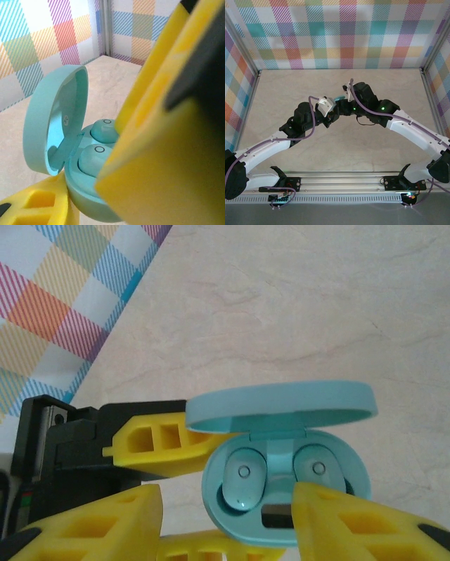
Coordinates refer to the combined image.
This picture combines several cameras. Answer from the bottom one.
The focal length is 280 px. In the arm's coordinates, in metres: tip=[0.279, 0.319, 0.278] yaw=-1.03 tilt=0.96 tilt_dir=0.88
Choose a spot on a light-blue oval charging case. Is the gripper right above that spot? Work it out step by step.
Light-blue oval charging case: pixel (218, 504)
Going straight down, the gripper lands at: (233, 498)
Gap right in the image: about -0.006 m
Gap up in the image: about -0.001 m
Image right, in the arm's axes = (cos(yaw), sin(yaw)) = (cos(-1.03), sin(-1.03)) = (0.515, -0.857)
Image up, in the arm's axes = (-sin(yaw), cos(yaw)) = (0.857, 0.515)
Move = gap right * image right + gap up * image up = -0.006 * (0.515, -0.857) + (-0.001) * (0.857, 0.515) = (-0.004, 0.005) m
Target = tip + move = (0.279, 0.319) + (-0.004, 0.005) = (0.275, 0.324) m
Length of the move = sqrt((-0.004)^2 + 0.005^2) = 0.006 m
Lined up (within 0.02 m)? 0.006 < 0.02, so yes
